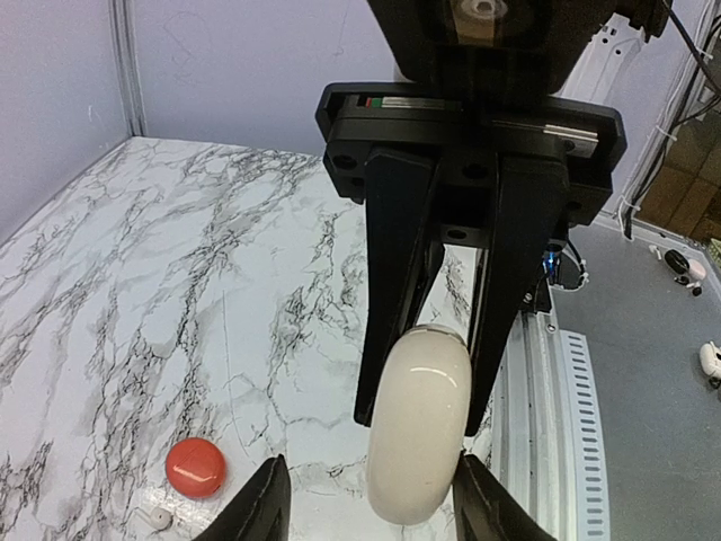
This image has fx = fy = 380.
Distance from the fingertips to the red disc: 220 millimetres.
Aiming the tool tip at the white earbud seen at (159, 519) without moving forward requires 161 millimetres left and 173 millimetres down.
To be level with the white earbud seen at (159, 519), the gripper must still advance 62 millimetres.
